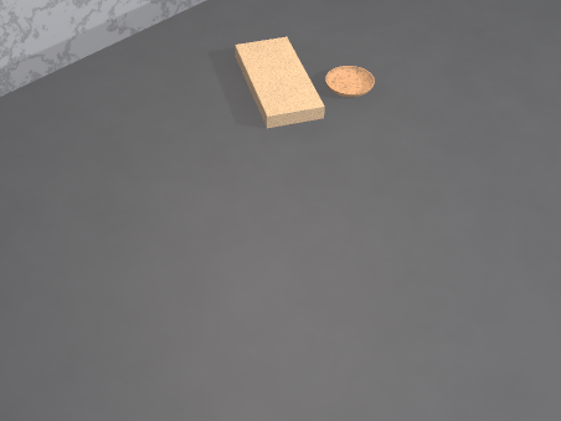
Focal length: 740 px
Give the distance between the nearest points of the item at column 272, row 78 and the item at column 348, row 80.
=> 3 centimeters
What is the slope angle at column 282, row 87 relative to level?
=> 0 deg
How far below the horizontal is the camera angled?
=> 45 deg
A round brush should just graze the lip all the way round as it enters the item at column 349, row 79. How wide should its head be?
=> 7 centimeters
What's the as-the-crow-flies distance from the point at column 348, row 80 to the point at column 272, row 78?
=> 12 centimeters
